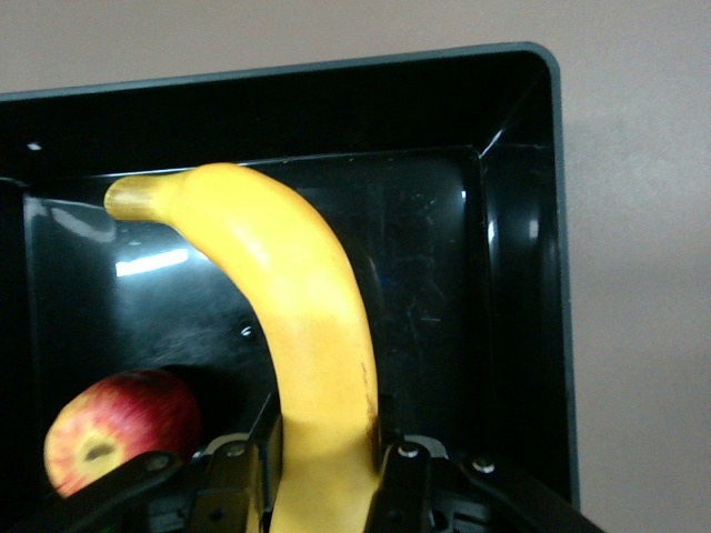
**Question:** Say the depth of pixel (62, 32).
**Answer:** 28.4 cm

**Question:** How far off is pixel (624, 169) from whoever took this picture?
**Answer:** 25.3 cm

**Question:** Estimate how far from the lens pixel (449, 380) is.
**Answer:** 26.1 cm

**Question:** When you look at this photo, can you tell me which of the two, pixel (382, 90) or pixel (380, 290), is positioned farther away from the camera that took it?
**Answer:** pixel (380, 290)

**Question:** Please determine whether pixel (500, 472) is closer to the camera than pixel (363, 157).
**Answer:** yes

